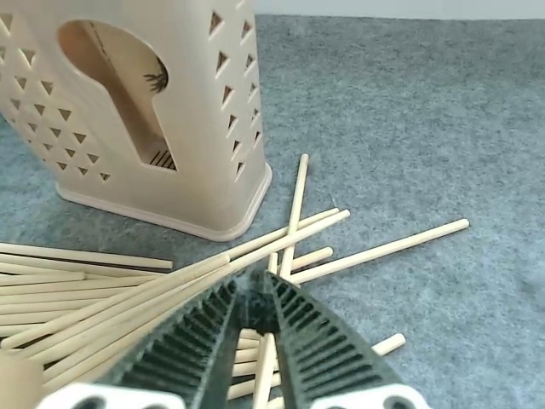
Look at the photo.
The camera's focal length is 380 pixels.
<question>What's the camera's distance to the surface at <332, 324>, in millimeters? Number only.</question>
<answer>94</answer>
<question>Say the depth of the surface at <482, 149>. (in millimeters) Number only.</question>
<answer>276</answer>
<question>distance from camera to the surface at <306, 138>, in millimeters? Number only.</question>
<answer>291</answer>
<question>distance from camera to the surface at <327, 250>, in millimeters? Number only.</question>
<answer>219</answer>
